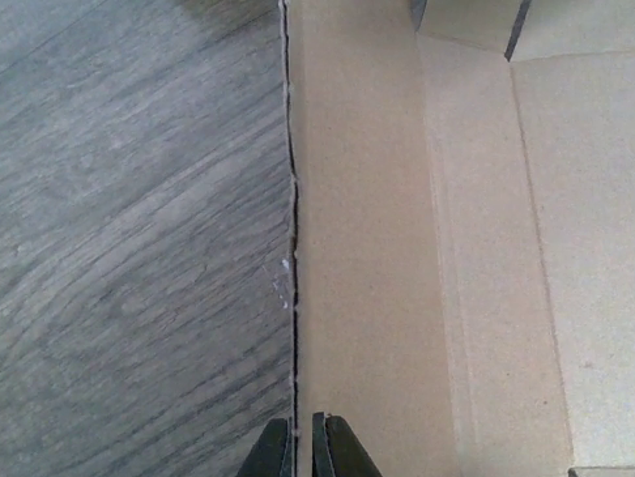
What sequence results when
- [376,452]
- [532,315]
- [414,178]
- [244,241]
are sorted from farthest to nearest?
[244,241] → [414,178] → [532,315] → [376,452]

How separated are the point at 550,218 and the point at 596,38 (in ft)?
0.290

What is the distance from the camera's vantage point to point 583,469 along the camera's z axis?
182mm

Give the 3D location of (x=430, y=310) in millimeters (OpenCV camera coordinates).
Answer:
(45, 29, 205)

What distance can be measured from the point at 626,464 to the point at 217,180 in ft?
0.694

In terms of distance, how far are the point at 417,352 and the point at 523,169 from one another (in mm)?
93

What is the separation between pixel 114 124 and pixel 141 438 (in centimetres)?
16.9

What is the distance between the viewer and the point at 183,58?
29.2cm

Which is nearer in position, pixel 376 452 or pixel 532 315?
pixel 376 452

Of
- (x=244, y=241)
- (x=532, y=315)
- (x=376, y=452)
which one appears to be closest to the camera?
(x=376, y=452)

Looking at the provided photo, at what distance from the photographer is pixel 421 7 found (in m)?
0.267

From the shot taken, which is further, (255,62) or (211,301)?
(255,62)

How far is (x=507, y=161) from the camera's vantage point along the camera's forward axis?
0.740ft

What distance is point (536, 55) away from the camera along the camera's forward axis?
0.240 metres

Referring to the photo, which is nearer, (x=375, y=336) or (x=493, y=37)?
(x=375, y=336)

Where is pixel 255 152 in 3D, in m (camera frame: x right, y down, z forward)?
(-0.032, -0.044, 0.263)

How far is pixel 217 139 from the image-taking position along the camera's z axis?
270 millimetres

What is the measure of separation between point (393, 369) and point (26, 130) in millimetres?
255

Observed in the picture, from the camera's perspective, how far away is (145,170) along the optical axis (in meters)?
0.272

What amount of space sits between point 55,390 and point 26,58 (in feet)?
0.682

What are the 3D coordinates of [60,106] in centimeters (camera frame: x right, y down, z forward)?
(-15.1, -7.7, 29.8)

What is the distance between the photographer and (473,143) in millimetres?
232

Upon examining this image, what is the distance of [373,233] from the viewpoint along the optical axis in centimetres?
19.6
